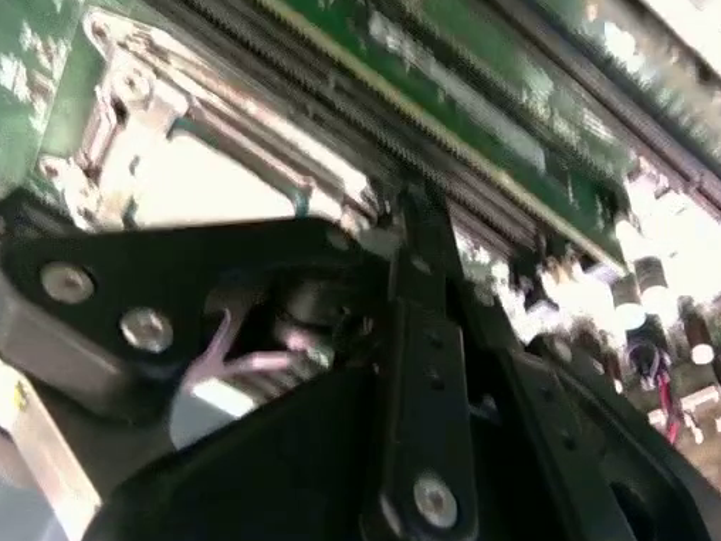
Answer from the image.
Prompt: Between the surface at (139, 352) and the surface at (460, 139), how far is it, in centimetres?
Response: 6.9cm.

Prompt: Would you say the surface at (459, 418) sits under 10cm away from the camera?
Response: Yes.

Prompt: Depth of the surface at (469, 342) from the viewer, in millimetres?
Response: 108mm.

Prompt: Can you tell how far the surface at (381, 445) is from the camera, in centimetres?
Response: 7.0cm.

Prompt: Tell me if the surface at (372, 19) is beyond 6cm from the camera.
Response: Yes.

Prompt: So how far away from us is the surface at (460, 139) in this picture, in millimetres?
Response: 108mm.

